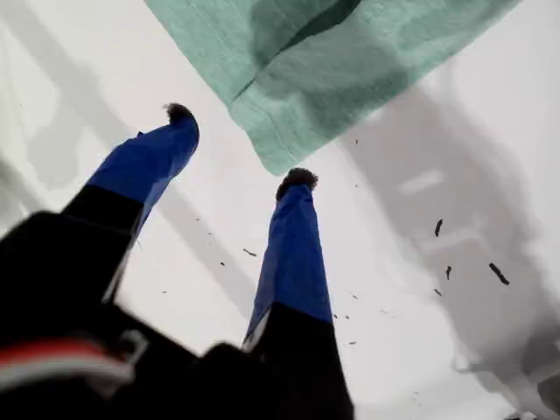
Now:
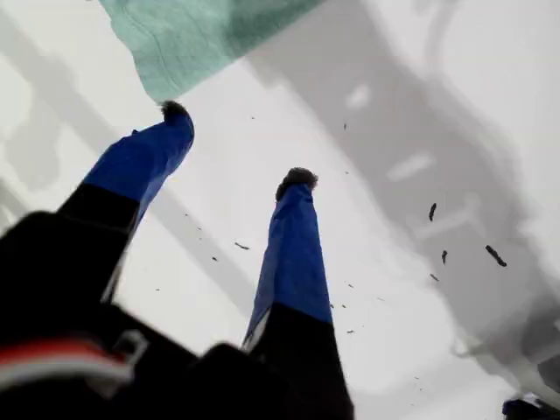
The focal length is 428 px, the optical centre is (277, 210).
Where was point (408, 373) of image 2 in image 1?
[408, 387]
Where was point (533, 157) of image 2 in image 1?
[539, 179]
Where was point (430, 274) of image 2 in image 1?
[434, 289]
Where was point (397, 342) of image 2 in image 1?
[399, 355]
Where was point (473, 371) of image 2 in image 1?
[473, 388]
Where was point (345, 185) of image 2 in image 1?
[355, 198]
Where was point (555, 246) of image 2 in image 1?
[557, 267]
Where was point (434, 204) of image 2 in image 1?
[440, 220]
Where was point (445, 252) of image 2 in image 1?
[450, 268]
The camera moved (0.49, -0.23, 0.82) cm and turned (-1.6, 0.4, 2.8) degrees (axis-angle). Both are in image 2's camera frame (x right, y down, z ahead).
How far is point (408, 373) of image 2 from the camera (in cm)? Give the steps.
Same point in image 1: (408, 387)
Lens distortion: small
With the camera's turn undone = (408, 387) rotated by (1.6, -0.4, -2.8) degrees = (411, 366)
Parallax in y = 366 - 373 = -7 px, too small to triangulate
Depth ≈ 31.8 cm
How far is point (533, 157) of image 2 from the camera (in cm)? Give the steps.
Same point in image 1: (539, 179)
Lens distortion: small
With the camera's turn undone = (539, 179) rotated by (1.6, -0.4, -2.8) degrees = (534, 154)
Parallax in y = 154 - 157 = -3 px, too small to triangulate
Depth ≈ 20.3 cm
